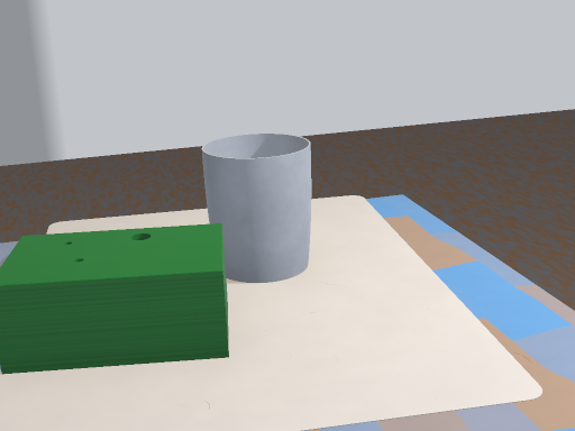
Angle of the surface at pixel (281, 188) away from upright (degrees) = 1
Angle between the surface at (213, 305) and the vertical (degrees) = 0
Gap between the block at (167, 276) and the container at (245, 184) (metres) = 0.032
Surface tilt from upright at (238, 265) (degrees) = 6
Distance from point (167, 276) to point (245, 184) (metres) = 0.144
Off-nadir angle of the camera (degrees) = 72
